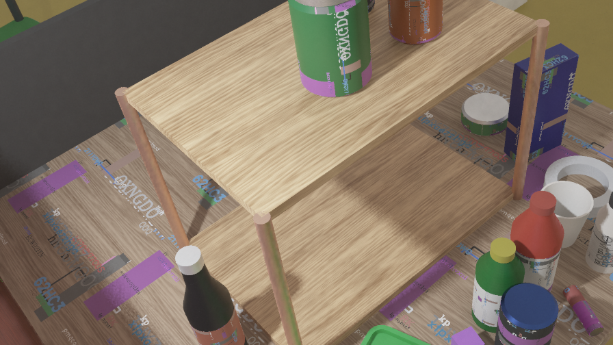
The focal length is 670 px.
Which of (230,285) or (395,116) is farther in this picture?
(230,285)

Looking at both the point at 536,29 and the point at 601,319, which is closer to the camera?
the point at 536,29

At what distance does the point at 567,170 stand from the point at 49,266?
855mm

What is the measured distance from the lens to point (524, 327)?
0.775 m

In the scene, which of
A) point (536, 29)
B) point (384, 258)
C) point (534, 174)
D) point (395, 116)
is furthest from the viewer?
point (534, 174)

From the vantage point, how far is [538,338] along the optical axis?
78.6 cm

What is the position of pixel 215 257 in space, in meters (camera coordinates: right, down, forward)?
(-0.143, 0.132, 1.041)

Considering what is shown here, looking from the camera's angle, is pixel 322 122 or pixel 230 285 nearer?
pixel 322 122

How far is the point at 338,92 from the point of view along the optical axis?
77.3cm

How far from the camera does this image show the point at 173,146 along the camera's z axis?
1.257 m

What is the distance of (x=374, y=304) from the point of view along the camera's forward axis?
94.5cm

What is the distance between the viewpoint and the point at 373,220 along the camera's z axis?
1.054 m

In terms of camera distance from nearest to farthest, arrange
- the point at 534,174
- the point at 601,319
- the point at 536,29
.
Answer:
the point at 536,29 → the point at 601,319 → the point at 534,174

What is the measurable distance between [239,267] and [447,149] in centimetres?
40.9

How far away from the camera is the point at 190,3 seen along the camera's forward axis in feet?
4.280

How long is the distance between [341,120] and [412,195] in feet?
1.186

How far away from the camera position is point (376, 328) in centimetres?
91.8

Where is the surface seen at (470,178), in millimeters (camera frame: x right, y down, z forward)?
(268, 10, 1090)

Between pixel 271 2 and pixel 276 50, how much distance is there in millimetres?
611

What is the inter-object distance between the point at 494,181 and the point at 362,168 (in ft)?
0.719

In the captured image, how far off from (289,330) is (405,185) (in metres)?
0.384

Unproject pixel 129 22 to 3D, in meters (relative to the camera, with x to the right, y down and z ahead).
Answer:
(-0.329, -0.278, 1.238)

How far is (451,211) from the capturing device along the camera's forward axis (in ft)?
3.434
